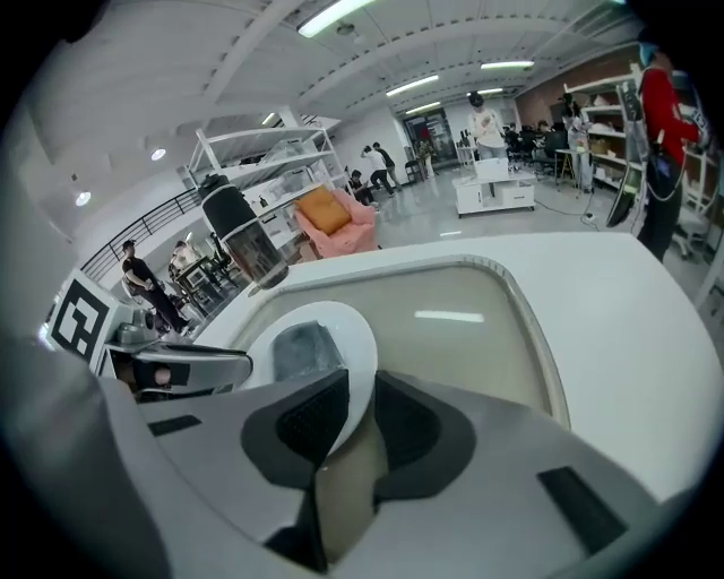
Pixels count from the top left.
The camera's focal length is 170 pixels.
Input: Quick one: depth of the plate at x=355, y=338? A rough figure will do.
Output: Depth: 5 inches.
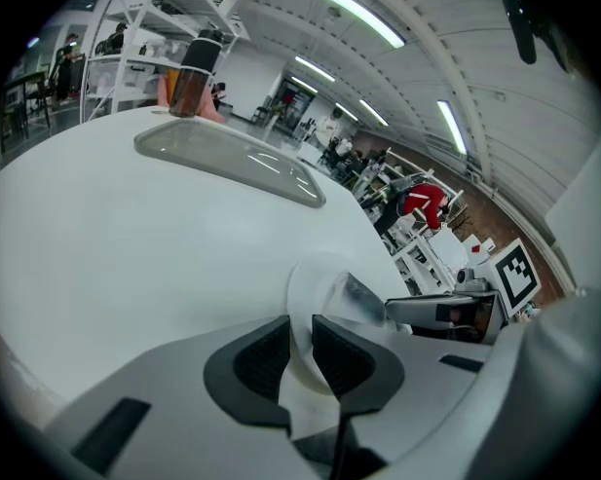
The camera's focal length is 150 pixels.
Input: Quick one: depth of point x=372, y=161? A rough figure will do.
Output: Depth: 136 inches.
